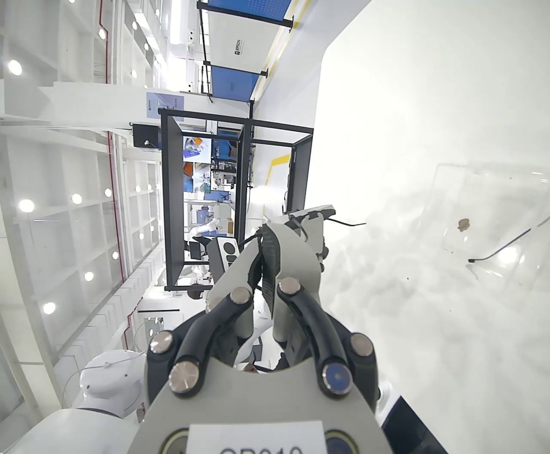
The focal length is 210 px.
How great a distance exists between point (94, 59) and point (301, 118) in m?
3.889

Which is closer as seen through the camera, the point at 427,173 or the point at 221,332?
the point at 221,332

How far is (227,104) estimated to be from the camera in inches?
139.28

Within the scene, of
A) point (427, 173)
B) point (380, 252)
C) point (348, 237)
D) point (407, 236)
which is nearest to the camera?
point (427, 173)

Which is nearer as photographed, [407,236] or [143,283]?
[407,236]

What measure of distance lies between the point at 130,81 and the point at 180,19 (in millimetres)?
1539

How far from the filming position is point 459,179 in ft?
0.715

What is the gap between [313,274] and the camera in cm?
9.4

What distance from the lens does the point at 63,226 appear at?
9.484 ft

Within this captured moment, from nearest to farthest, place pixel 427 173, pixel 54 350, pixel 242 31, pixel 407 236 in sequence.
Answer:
pixel 427 173 < pixel 407 236 < pixel 242 31 < pixel 54 350

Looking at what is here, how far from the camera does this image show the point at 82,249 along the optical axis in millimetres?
3294

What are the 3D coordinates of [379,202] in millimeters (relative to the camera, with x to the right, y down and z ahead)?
(169, -27, 332)

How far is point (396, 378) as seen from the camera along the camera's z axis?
284mm

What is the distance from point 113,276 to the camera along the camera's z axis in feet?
13.396

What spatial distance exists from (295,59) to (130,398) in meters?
2.674

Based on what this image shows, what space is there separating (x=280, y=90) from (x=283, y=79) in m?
0.125

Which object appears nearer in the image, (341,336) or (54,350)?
(341,336)

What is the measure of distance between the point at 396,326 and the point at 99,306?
481.3 cm

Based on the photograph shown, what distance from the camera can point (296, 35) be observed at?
2.079 metres

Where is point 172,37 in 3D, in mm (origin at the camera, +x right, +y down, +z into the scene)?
(-2024, -3658, 3951)

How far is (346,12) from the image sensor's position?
4.158ft

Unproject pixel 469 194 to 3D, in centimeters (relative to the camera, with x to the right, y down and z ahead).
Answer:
(20.3, -2.7, 20.8)

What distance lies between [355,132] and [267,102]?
3214mm
